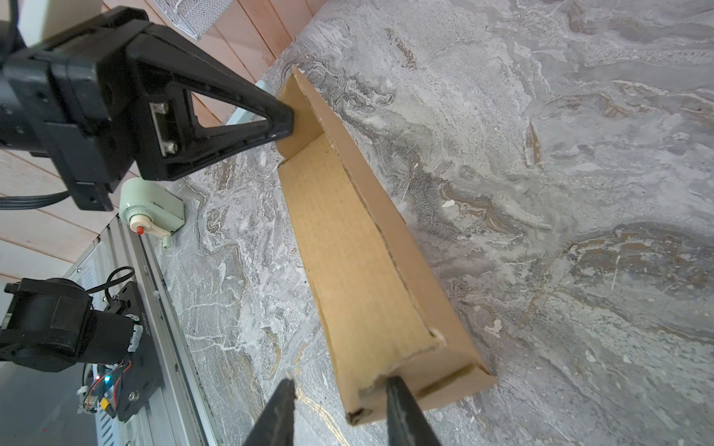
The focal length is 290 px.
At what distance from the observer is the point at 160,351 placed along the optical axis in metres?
0.37

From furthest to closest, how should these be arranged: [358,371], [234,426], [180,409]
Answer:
[180,409] > [234,426] > [358,371]

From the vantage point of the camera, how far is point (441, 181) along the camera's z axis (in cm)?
32.0

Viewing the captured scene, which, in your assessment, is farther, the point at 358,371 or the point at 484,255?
the point at 484,255

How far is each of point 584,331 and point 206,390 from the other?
0.38m

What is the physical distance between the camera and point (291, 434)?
0.08m

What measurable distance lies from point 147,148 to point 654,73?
412mm

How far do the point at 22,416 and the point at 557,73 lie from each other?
3.005 feet

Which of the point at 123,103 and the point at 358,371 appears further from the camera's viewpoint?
the point at 123,103

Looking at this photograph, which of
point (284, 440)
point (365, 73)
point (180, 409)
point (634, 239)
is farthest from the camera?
point (365, 73)

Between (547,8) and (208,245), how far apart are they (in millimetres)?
539

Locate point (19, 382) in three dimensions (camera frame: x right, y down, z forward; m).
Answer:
(-0.636, 0.281, 0.499)

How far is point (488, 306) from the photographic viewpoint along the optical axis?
0.817 ft

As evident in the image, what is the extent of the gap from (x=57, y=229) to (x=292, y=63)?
570 millimetres

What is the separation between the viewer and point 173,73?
139mm

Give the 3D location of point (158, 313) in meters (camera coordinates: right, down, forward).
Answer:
(-0.295, 0.126, 0.408)

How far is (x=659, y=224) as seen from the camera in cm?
22.8

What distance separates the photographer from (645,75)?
0.28 meters

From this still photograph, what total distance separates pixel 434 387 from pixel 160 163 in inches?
6.77

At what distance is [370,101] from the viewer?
423 millimetres

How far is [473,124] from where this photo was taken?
33.4 cm

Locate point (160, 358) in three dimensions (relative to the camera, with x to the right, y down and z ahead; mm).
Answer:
(-262, 168, 363)

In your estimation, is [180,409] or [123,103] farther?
[180,409]
